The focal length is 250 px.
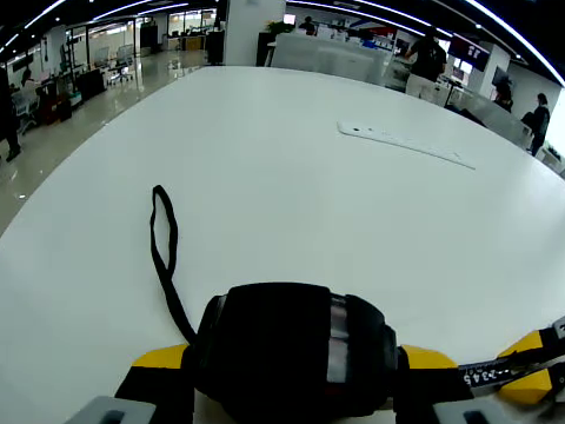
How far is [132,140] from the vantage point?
0.326 m

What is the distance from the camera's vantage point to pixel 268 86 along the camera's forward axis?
58.8cm

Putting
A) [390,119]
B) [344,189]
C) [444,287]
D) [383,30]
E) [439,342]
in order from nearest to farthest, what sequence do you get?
[439,342]
[444,287]
[344,189]
[390,119]
[383,30]

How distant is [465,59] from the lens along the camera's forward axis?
7.853 feet

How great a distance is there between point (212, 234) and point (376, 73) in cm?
98.6

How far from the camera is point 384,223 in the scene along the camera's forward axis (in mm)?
233

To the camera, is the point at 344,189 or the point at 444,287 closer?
the point at 444,287

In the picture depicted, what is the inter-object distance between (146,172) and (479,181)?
0.534 m

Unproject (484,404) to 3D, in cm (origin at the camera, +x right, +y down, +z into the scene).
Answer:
(6.3, 6.0, 4.0)

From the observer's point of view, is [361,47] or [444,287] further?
[361,47]

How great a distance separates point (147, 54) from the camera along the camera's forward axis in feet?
14.128

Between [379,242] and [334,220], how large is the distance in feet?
0.151

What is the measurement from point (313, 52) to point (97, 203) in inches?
37.71

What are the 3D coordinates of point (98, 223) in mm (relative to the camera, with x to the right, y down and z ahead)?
(-185, 5, 199)

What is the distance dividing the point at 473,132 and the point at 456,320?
0.835m

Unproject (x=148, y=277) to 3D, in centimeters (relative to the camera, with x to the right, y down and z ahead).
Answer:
(-10.2, 4.6, 16.4)

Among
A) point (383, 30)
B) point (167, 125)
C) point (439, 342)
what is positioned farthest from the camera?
point (383, 30)

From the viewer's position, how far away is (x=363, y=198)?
0.259 meters

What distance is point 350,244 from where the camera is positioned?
20.7cm

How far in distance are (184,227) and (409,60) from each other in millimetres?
3399

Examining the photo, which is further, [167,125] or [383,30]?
[383,30]

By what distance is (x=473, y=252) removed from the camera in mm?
214

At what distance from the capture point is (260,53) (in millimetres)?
3984
